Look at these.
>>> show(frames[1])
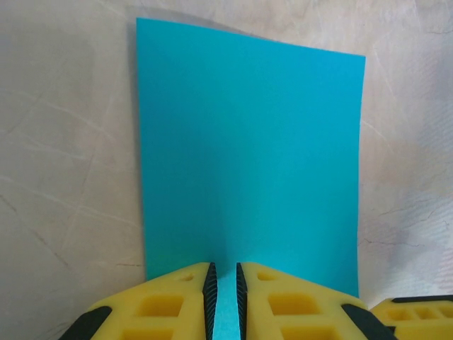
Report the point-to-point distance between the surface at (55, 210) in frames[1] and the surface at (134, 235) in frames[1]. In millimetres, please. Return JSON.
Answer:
{"estimate_mm": 20}
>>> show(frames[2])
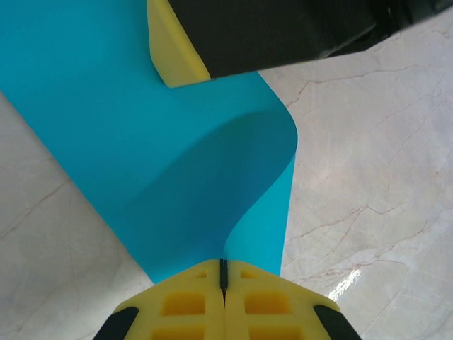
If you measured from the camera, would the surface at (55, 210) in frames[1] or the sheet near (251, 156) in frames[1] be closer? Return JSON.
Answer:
{"estimate": "surface at (55, 210) in frames[1]"}
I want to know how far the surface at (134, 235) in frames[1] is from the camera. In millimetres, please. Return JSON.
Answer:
{"estimate_mm": 75}
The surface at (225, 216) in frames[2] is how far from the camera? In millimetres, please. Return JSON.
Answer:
{"estimate_mm": 137}
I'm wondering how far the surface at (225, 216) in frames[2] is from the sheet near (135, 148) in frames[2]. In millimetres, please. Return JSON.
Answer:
{"estimate_mm": 54}
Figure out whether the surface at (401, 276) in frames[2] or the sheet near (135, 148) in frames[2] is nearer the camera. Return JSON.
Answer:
{"estimate": "sheet near (135, 148) in frames[2]"}
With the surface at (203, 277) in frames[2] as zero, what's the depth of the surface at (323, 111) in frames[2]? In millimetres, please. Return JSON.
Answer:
{"estimate_mm": 82}
